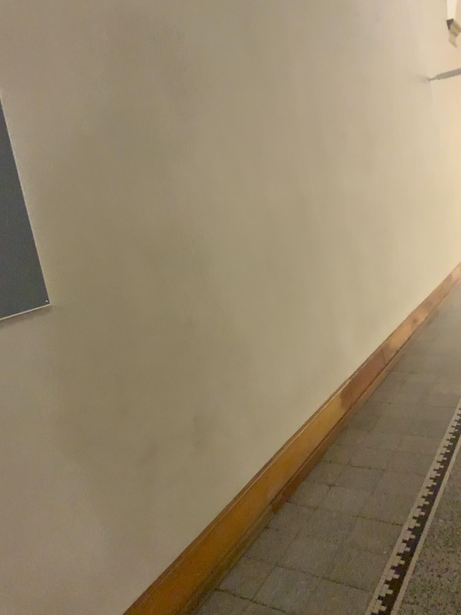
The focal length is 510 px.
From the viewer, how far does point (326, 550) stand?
2053 millimetres

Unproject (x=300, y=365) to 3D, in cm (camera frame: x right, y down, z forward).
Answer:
(38, 35, 275)

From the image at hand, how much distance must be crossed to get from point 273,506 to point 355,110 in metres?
2.73

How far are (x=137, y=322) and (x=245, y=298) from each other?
0.71 m

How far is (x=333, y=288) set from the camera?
3156mm

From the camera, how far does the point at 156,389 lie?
182cm

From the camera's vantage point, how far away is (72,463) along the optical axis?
59.0 inches

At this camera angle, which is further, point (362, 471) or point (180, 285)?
point (362, 471)

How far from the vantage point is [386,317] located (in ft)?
13.5

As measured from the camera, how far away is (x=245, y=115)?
7.83ft

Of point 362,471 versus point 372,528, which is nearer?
point 372,528

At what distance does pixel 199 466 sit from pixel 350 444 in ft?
3.84

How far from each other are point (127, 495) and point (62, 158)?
1.09 metres

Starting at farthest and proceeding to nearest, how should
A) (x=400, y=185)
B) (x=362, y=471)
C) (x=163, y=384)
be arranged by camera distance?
(x=400, y=185) → (x=362, y=471) → (x=163, y=384)

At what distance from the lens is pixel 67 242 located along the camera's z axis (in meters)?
1.51

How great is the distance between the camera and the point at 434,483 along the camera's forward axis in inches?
93.7

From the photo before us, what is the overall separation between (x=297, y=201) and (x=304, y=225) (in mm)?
146

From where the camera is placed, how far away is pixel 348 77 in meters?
3.54

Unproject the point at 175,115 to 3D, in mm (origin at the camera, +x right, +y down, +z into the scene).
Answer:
(-208, -714, 1961)

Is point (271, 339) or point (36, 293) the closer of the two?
point (36, 293)

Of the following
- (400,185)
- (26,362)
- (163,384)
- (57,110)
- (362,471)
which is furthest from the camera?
(400,185)

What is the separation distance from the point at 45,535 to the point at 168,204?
1.16m

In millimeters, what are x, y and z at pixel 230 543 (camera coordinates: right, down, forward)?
(5, 999, 2100)
